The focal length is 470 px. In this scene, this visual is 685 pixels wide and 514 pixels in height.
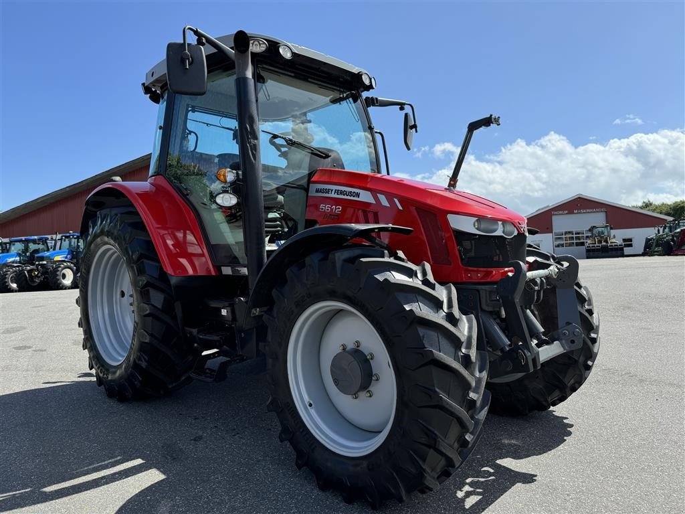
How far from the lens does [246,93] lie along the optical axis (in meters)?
2.72

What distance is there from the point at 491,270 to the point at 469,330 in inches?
24.0

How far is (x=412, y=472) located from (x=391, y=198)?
1388mm

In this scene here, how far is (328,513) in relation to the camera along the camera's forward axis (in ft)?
6.77

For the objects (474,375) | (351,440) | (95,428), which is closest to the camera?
(474,375)

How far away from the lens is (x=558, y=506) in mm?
2082

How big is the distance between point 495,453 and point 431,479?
0.88 metres

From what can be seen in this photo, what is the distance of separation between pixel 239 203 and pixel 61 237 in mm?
19330

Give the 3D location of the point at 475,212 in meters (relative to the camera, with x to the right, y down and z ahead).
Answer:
(0.71, -0.24, 2.50)

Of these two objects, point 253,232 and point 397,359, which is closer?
point 397,359

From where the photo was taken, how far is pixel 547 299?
3.09 metres

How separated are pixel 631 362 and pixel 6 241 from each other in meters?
22.8

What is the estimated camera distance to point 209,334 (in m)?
3.23

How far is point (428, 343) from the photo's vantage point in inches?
74.9

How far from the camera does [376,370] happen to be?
91.5 inches

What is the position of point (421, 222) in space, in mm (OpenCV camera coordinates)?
(424, -184, 2516)

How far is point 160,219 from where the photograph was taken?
3322 mm

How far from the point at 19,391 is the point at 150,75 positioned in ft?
9.70

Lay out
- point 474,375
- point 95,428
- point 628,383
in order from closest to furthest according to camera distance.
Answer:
point 474,375 → point 95,428 → point 628,383

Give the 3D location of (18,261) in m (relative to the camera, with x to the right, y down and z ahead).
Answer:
(-12.78, 0.17, 18.53)

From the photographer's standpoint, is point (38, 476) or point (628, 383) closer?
point (38, 476)

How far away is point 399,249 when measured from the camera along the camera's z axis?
262 centimetres
